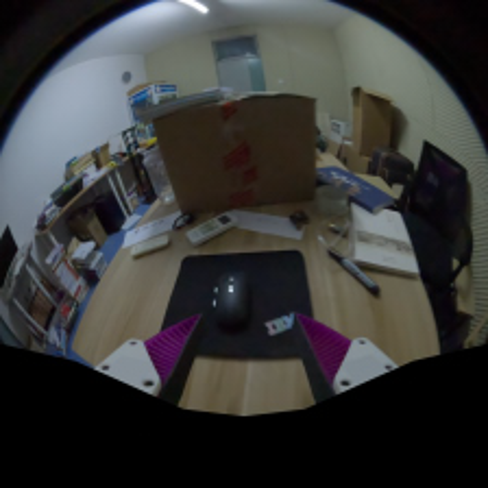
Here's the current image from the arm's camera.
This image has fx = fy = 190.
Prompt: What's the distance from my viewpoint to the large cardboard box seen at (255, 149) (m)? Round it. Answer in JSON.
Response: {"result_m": 0.43}

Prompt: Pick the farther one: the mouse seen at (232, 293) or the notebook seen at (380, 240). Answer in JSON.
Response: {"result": "notebook"}

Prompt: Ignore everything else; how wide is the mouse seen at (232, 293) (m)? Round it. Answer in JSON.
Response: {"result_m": 0.06}

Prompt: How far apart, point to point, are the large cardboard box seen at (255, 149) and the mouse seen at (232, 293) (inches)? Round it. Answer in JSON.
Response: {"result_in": 14}

